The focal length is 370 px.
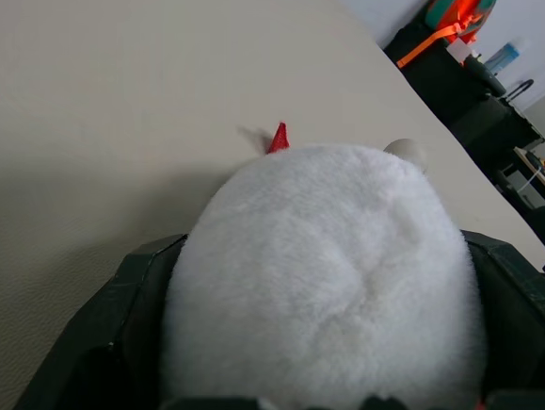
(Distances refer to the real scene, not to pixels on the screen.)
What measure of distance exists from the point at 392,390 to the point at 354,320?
13 millimetres

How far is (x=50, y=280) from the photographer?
3.41 inches

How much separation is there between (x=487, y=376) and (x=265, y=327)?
0.05 metres

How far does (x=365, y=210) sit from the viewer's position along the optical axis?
0.256 feet

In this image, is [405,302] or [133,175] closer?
[405,302]

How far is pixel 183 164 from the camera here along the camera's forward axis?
0.456ft

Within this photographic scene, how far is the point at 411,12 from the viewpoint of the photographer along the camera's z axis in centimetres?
102.4

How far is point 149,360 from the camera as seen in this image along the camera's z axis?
6.9cm

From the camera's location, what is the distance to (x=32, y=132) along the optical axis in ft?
0.35

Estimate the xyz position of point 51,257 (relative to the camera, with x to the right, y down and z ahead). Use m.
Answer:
(-0.054, 0.013, 0.089)

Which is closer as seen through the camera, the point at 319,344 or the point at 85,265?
the point at 319,344

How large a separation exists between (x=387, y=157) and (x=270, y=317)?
0.05 meters

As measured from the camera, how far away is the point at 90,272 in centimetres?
9.4

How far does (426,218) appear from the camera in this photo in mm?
82

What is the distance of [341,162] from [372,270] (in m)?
0.03

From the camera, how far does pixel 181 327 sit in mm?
71

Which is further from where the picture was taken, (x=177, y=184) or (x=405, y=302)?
(x=177, y=184)

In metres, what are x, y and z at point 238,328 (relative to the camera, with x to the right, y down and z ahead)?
(-0.006, 0.022, 0.065)

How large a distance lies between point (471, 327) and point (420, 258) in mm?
17

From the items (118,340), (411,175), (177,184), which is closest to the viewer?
(118,340)

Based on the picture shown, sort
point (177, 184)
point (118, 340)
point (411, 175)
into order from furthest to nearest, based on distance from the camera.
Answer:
point (177, 184) > point (411, 175) > point (118, 340)

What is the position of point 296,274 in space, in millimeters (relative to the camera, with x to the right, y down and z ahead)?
(4, 13, 67)

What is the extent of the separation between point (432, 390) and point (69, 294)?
8.1 cm
